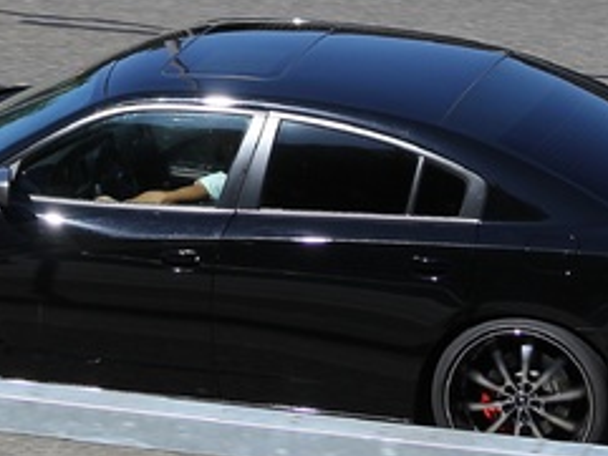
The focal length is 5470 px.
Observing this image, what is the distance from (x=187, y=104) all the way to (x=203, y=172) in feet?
0.82

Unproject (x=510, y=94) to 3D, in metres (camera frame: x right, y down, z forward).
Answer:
(0.73, -0.47, 19.43)

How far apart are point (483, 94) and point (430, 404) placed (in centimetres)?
126

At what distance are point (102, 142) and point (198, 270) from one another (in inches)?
29.4

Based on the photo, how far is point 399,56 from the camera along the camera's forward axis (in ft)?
64.9

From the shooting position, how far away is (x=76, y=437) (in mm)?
15929

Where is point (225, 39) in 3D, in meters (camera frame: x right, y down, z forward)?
(-0.29, -0.70, 20.16)

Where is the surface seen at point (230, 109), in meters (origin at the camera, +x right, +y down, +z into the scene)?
(-0.25, -0.41, 18.97)

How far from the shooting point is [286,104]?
18894 mm

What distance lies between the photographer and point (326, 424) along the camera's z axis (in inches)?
622

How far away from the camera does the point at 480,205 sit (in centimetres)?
1852

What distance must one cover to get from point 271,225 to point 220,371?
22.5 inches

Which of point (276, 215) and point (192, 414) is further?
point (276, 215)

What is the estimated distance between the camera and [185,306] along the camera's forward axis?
18.8 metres

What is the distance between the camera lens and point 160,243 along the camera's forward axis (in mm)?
18793

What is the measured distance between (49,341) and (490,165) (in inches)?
68.8

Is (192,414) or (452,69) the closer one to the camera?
(192,414)

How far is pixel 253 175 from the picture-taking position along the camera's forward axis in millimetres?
18813

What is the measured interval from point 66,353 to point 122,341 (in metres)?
0.23

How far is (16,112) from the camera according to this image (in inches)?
793
